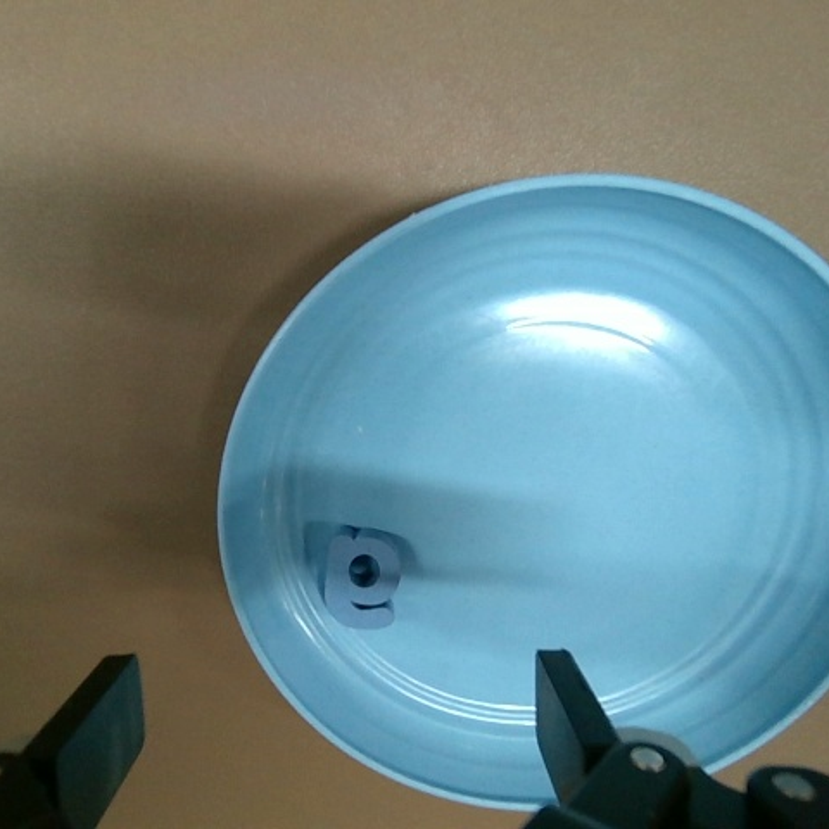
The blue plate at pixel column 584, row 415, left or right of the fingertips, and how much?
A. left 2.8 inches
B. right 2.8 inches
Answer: B
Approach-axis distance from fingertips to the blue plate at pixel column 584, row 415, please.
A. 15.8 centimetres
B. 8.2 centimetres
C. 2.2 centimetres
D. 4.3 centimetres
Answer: D
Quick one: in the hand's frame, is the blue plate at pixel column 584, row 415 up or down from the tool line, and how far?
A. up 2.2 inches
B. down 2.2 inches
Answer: A
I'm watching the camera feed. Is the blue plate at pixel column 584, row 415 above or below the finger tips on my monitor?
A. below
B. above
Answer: B
